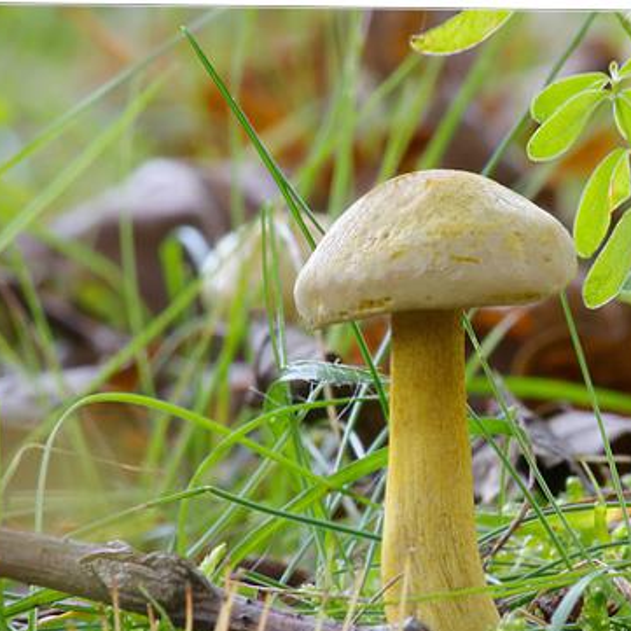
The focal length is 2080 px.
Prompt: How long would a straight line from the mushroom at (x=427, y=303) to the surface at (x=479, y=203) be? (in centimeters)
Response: 2.1

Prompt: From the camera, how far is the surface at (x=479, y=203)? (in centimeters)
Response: 36.3

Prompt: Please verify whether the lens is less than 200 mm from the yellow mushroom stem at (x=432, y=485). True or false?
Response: false

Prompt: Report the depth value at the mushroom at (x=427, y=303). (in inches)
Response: 14.0

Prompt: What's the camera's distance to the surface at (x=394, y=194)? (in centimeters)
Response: 37.0

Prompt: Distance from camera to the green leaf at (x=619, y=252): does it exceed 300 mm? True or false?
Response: true

